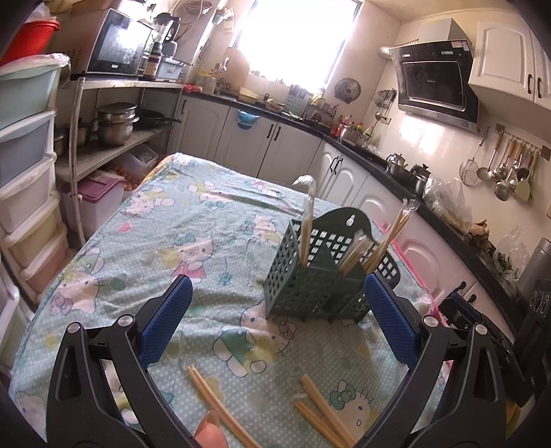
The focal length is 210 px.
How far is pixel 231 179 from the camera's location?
61.8 centimetres

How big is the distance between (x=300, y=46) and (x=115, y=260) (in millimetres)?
2531

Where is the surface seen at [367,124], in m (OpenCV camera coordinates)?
(1.020, -1.055, 2.026)

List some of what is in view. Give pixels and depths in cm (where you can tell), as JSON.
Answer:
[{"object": "dark green perforated utensil holder", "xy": [320, 275], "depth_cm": 24.5}, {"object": "black counter", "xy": [379, 162]}, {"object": "Hello Kitty tablecloth", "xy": [193, 241], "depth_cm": 34.7}]

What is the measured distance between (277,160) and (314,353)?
67.22 inches

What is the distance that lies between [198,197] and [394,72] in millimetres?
2461

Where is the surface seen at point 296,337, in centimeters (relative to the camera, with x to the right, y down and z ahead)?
(3.0, 16.2, 26.2)

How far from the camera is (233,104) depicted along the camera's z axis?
1503 millimetres

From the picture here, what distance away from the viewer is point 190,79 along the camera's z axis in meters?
1.64

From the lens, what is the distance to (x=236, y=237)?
15.74 inches

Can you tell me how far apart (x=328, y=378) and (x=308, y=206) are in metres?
0.23

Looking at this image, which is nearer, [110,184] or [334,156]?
[110,184]

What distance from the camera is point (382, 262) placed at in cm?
31.3

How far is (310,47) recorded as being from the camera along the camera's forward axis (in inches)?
69.34

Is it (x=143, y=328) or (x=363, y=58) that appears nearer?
(x=143, y=328)

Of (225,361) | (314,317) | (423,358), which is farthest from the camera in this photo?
(314,317)

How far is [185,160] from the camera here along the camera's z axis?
57.1 cm

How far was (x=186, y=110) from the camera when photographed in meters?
1.47
